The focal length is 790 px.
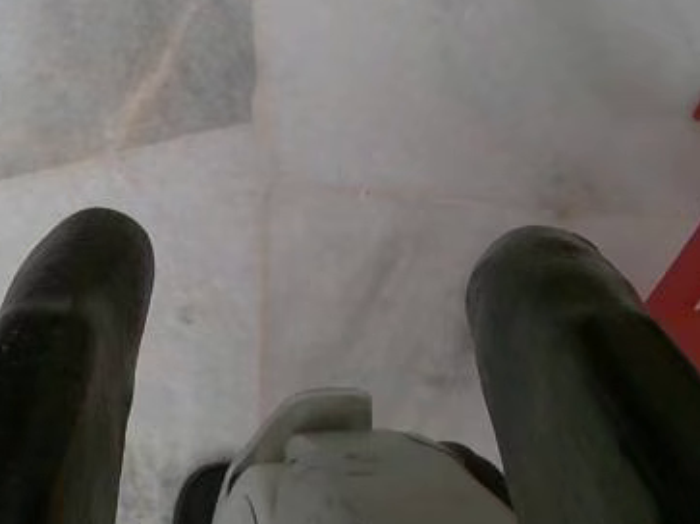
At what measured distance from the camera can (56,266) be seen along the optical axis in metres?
0.08

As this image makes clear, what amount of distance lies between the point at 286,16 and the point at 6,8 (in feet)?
0.72

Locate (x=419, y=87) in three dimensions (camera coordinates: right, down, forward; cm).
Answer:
(5.4, -14.3, 64.7)

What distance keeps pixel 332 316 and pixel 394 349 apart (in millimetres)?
54

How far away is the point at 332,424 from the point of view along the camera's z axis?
0.958ft

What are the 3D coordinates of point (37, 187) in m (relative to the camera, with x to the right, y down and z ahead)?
(-0.233, -0.056, 0.560)

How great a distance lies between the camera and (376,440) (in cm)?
25.5

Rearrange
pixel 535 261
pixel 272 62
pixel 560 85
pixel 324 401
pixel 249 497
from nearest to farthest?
pixel 535 261 → pixel 249 497 → pixel 324 401 → pixel 272 62 → pixel 560 85

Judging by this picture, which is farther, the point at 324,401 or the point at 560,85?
the point at 560,85

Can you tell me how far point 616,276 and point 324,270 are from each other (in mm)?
516

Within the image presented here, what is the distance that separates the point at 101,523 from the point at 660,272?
668 mm

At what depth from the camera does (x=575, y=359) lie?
0.257 ft

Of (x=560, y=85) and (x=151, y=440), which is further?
(x=560, y=85)

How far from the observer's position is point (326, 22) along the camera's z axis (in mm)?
634

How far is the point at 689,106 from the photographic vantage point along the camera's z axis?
0.71 m

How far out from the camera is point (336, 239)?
2.002 feet

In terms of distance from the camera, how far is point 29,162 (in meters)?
0.56

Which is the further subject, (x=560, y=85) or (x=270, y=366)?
(x=560, y=85)

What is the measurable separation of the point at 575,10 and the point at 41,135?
0.46 m

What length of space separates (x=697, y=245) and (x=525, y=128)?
0.557 ft

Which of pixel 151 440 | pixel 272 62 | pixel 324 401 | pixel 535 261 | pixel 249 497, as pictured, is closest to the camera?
pixel 535 261

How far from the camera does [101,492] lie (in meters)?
0.07

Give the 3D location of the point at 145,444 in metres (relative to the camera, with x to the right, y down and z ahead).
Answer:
(-0.148, 0.131, 0.554)
